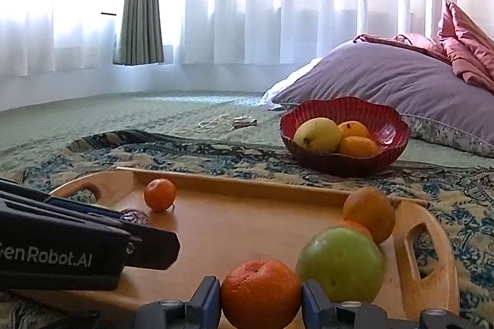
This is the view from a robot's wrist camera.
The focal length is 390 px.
- Suppose the image is rotated 180 degrees. Which of the yellow-green fruit at column 319, row 134 or the green fruit at column 348, row 265 would end up nearer the bottom edge?
= the yellow-green fruit
- In a coordinate system for this image where y increases upward, would the yellow-green fruit at column 319, row 134 get a lower y value than the green fruit at column 348, row 265?
= no
- If the image were rotated 180 degrees, which side of the green fruit at column 348, row 265 would the small orange at column 261, row 293 be on, right or left?
= right
- Would it be accurate to say the green fruit at column 348, row 265 is farther from the camera than the yellow-green fruit at column 319, row 134?
= no
